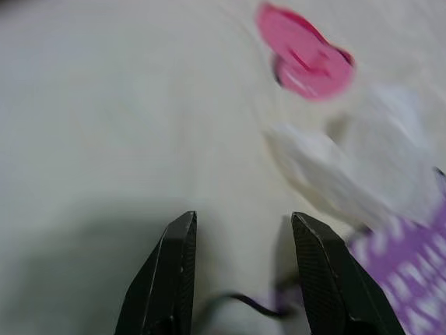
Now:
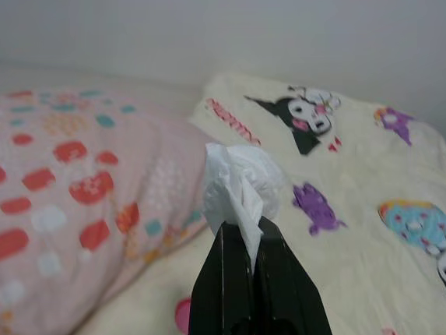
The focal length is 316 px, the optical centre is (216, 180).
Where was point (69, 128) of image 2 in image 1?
out of view
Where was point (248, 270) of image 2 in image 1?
on the gripper
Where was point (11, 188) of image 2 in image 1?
out of view
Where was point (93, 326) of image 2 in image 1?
out of view
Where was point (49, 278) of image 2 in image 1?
out of view
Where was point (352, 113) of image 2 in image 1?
out of view
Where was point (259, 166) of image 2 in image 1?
moved
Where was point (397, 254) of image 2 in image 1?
out of view
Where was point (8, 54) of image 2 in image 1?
out of view
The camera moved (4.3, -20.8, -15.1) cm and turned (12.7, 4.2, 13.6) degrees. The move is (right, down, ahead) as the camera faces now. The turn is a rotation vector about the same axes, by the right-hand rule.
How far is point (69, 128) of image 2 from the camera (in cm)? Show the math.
Match in image 1: out of view, so can't triangulate
Depth ≈ 38.0 cm
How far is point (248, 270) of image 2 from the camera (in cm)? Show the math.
Match in image 1: it moves with the camera, so can't triangulate
Depth ≈ 7.5 cm
